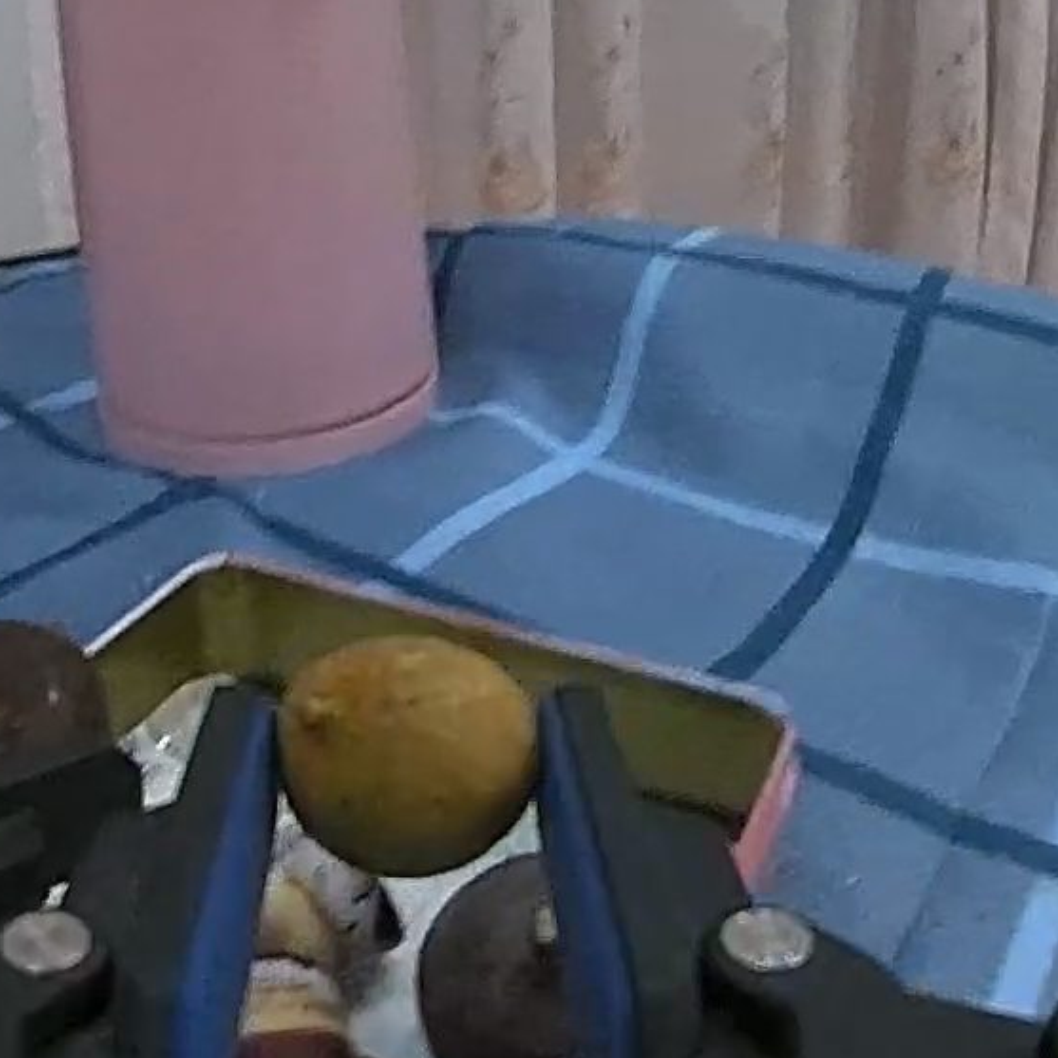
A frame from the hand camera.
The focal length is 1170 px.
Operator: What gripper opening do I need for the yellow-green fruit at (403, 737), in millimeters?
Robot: 24 mm
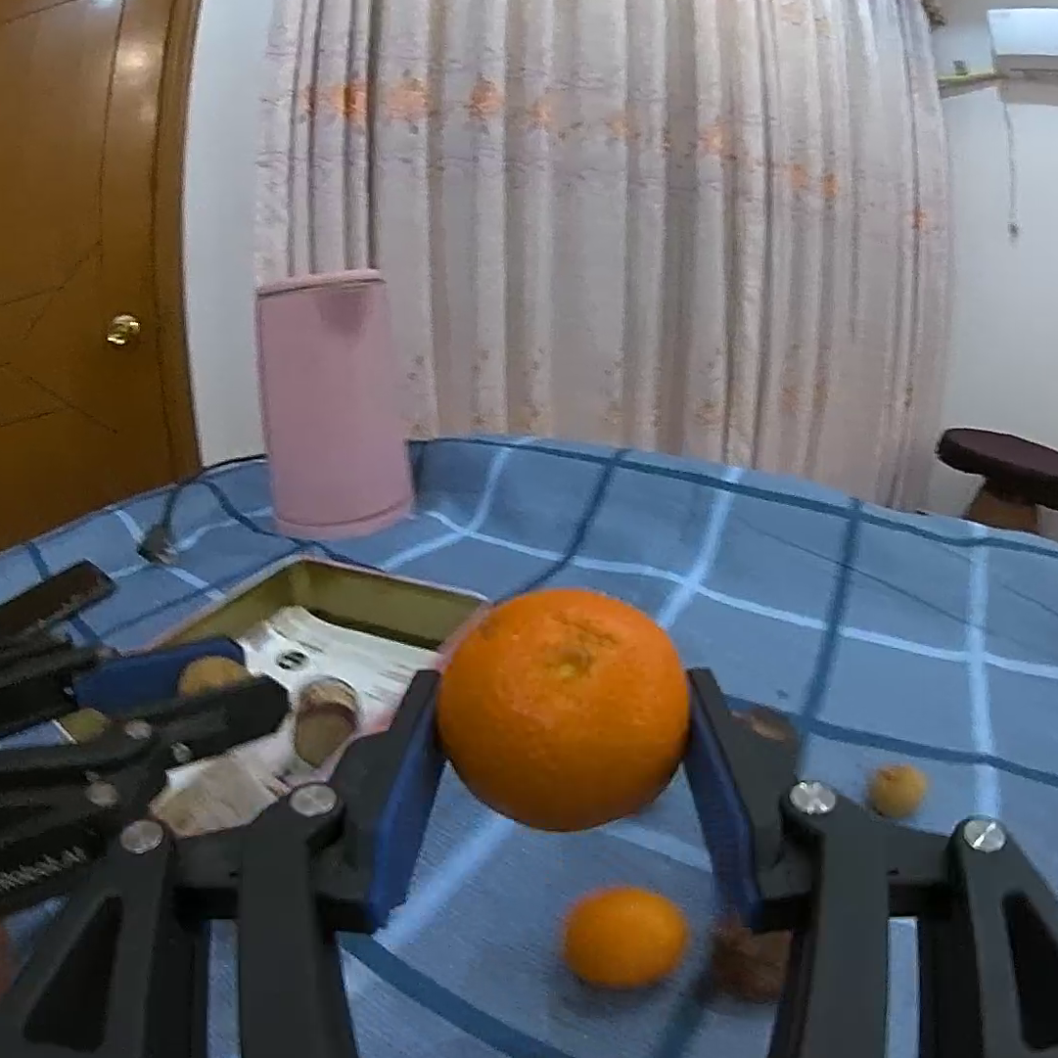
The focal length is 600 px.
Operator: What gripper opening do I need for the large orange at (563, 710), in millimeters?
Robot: 42 mm
